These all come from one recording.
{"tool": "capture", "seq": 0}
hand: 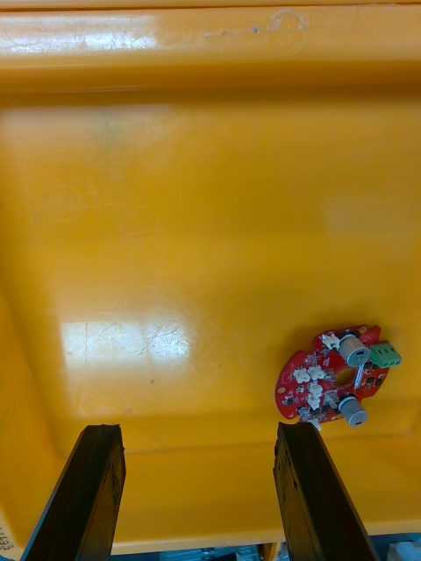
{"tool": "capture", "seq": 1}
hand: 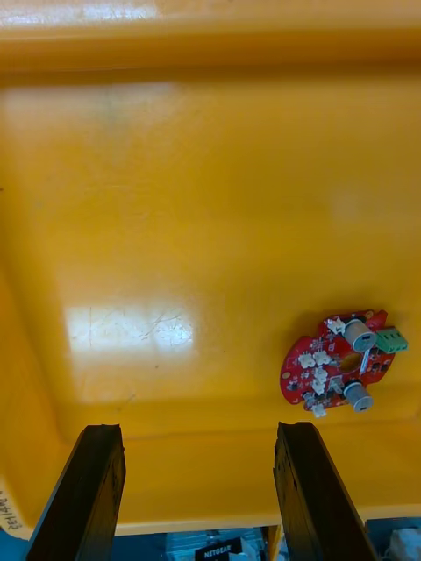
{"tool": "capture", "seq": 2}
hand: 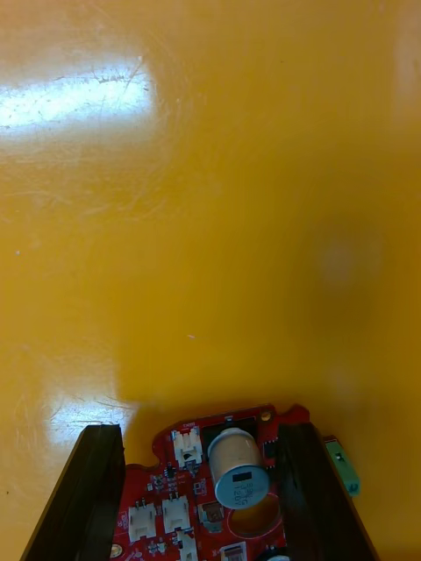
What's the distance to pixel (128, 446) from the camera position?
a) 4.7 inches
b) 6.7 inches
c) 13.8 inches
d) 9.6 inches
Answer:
a) 4.7 inches
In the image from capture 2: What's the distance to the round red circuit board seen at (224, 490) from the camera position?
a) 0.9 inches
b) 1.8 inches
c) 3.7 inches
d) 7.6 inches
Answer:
c) 3.7 inches
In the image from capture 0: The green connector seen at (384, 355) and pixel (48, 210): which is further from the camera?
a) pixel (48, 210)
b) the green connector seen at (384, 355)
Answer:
b) the green connector seen at (384, 355)
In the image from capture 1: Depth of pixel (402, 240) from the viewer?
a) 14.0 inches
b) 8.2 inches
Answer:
b) 8.2 inches
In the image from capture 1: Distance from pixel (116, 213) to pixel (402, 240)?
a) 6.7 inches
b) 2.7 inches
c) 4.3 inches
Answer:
a) 6.7 inches
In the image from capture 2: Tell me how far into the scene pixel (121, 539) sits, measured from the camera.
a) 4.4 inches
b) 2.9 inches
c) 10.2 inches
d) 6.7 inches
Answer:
a) 4.4 inches
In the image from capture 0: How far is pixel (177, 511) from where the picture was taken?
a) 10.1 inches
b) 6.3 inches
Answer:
a) 10.1 inches
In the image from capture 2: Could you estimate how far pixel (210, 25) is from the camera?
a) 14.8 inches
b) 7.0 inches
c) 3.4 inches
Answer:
c) 3.4 inches
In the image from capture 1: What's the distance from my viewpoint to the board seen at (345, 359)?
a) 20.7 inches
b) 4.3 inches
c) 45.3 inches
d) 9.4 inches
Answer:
d) 9.4 inches
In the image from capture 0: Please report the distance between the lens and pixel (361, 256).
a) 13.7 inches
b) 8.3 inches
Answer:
b) 8.3 inches
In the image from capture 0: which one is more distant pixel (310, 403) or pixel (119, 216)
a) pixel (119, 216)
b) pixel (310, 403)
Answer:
b) pixel (310, 403)
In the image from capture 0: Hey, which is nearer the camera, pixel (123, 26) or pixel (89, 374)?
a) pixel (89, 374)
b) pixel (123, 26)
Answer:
b) pixel (123, 26)
